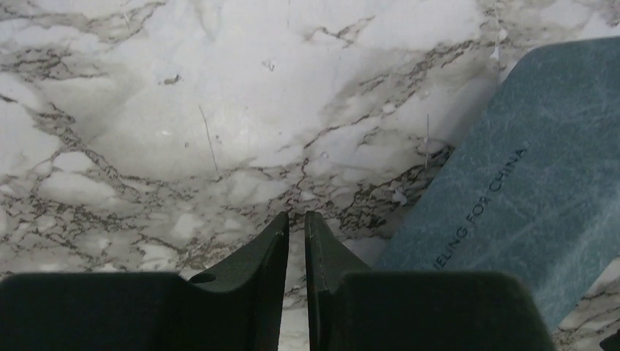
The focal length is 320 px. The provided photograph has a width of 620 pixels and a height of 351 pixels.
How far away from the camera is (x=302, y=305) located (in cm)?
17.8

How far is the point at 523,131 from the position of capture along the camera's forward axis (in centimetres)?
11.6

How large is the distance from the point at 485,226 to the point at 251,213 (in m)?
0.11

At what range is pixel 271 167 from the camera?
0.16 metres

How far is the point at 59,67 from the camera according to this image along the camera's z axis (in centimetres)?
14.4

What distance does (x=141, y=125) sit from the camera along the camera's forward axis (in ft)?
0.50

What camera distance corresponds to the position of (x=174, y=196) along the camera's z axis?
16.0cm

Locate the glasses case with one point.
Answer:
[556,146]

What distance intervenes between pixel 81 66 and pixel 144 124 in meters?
0.04

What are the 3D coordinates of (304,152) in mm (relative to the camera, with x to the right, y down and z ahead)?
(-4, -14, 160)

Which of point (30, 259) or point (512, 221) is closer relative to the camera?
point (512, 221)

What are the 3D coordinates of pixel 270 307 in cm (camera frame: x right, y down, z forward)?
(-1.1, 3.4, 8.4)

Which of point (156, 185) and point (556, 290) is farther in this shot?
point (156, 185)

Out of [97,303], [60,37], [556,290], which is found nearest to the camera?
[97,303]

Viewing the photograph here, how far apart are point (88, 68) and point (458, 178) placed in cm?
17.3

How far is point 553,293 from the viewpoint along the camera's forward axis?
3.56 inches

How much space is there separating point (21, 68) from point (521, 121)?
21.5cm

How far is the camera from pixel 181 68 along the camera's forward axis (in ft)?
0.48
